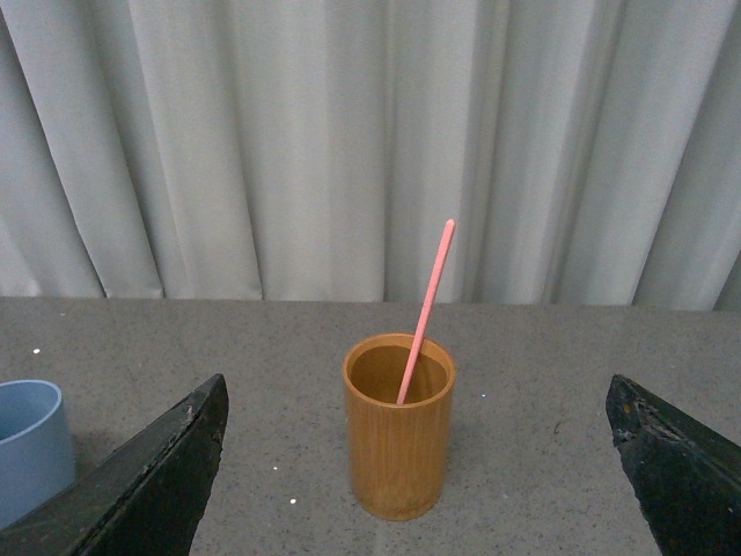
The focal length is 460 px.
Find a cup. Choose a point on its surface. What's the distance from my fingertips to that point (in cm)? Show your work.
Where the fingertips would meet: pixel (407, 387), depth ≈ 10.0 cm
Cup: pixel (397, 443), depth ≈ 32.2 cm
Ahead = object depth - fingertip depth = 32.2 - 10.0 = 22.2 cm
Right of the fingertips ≈ 1.1 cm
Down from the fingertips ≈ 8.9 cm
Distance = sqrt(ahead^2 + right^2 + down^2) = sqrt(22.2^2 + 1.1^2 + 8.9^2) = 23.9 cm
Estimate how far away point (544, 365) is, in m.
0.53
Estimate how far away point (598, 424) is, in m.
0.46
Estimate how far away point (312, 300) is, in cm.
65.9
